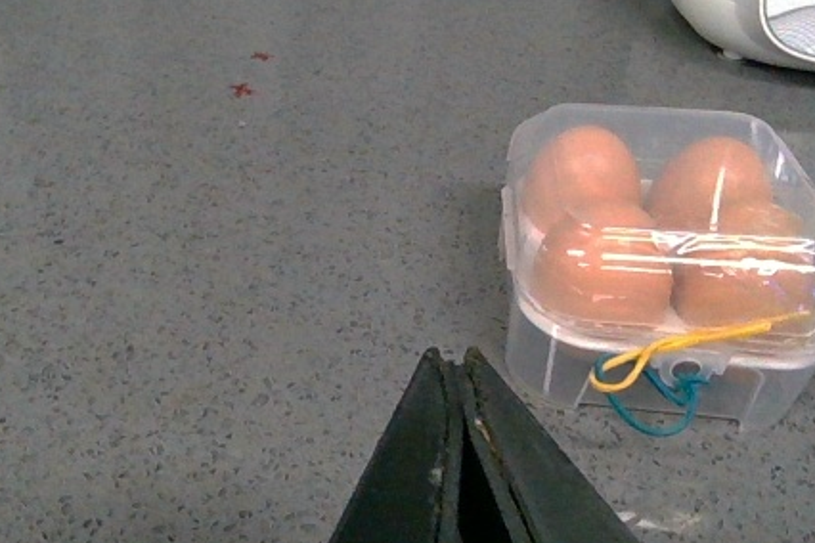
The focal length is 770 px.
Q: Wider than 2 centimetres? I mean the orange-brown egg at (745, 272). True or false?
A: true
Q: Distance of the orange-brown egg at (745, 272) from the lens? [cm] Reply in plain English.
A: Relative to the camera, the orange-brown egg at (745, 272) sits at a depth of 21 centimetres.
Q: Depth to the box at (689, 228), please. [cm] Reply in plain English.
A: In this image, the depth of the box at (689, 228) is roughly 22 centimetres.
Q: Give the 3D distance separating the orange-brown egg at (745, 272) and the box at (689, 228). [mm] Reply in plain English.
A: Taking depth into account, the orange-brown egg at (745, 272) and the box at (689, 228) are 19 millimetres apart.
